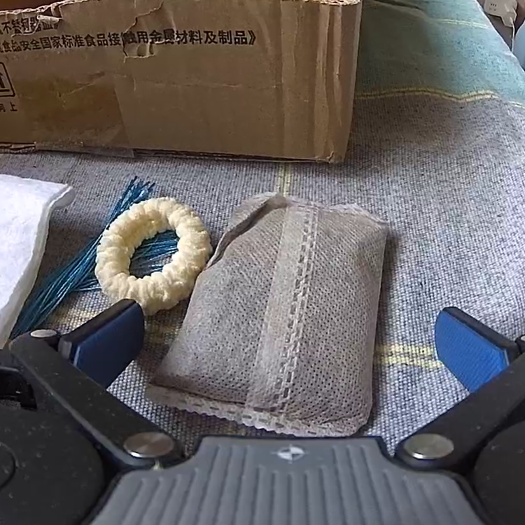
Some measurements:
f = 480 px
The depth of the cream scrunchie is 14.7 cm.
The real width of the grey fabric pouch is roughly 5.8 cm.
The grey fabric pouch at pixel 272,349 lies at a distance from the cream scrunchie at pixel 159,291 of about 4.3 cm.
